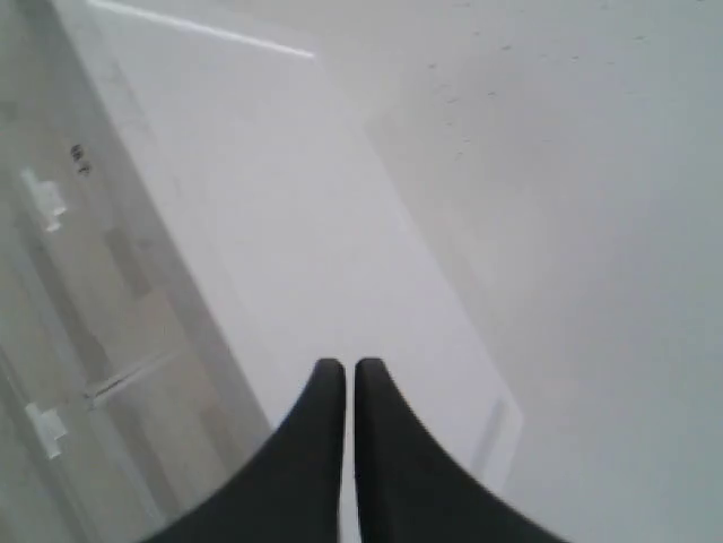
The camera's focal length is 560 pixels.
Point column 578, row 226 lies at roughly 19.4 inches from the camera.
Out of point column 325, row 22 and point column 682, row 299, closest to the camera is point column 682, row 299.
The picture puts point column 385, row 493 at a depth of 2.8 inches.
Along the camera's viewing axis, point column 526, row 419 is 21.6 inches out.
